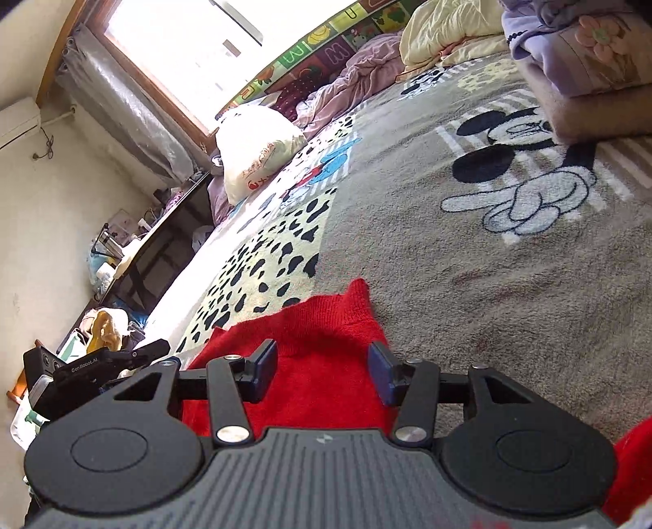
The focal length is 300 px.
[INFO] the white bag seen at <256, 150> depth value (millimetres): 984
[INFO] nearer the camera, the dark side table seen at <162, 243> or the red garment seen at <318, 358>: red garment
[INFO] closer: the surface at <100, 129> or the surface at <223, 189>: surface at <223, 189>
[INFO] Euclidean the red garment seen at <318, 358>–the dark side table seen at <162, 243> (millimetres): 2178
